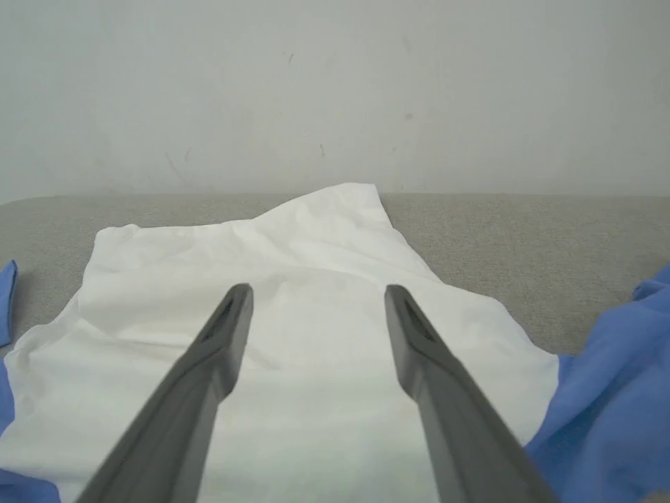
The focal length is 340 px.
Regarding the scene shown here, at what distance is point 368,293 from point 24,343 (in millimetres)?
264

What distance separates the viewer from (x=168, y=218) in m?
0.387

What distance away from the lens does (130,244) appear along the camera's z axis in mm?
312

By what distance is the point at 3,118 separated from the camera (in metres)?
0.556

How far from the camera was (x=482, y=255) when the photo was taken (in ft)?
0.980

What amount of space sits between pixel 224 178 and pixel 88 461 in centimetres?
46.9

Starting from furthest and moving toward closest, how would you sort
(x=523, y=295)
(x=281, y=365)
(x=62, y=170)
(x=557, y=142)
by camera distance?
1. (x=62, y=170)
2. (x=557, y=142)
3. (x=523, y=295)
4. (x=281, y=365)

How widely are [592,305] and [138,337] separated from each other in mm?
328

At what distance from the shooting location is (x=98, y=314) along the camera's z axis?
0.242 meters

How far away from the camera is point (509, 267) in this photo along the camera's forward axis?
0.284 metres

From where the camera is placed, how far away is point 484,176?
0.515 meters

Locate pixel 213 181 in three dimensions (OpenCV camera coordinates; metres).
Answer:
(-0.211, -0.121, 0.589)

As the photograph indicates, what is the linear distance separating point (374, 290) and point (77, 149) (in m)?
0.620

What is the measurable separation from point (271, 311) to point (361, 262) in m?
0.081

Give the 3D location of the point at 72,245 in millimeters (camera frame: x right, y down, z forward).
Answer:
(-281, -6, 353)

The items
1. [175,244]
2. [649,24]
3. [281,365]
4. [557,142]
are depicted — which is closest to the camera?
[281,365]

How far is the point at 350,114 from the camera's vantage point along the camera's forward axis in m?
0.482

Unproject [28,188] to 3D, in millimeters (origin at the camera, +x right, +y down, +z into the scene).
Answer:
(-627, -128, 665)

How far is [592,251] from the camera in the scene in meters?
0.296

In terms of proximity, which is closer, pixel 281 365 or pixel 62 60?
pixel 281 365

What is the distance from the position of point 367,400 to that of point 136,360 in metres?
0.158

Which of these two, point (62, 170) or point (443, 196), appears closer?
point (443, 196)
